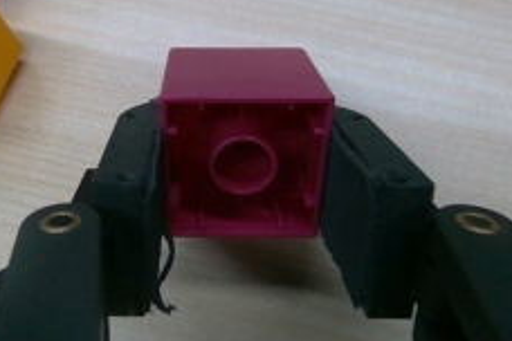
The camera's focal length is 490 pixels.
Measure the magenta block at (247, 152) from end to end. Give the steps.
True span: about 3.8 cm
Endpoints: (247, 50), (247, 236)
Span in the image = 236 - 50 = 186 px
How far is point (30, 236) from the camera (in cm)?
6.5
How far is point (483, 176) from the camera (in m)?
0.117
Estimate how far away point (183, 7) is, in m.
0.145
